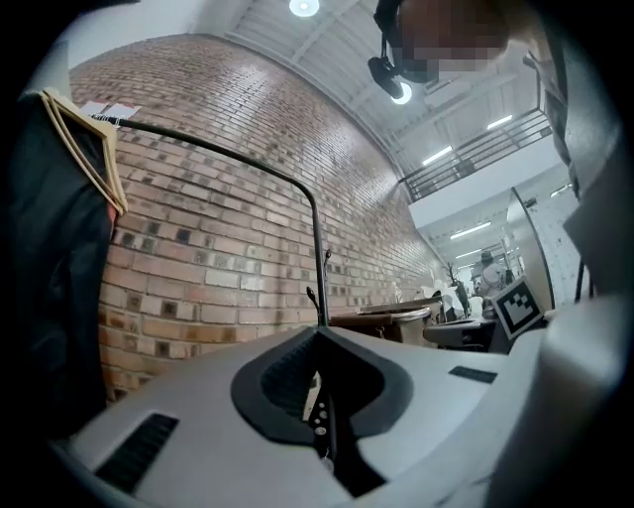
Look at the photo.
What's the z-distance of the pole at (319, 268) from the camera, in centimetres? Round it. 46
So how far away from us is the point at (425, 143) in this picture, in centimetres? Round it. 387
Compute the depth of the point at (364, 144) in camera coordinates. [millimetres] 2541
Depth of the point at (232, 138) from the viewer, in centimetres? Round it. 63
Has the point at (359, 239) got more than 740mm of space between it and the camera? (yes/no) Yes.
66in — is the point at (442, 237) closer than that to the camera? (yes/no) No.
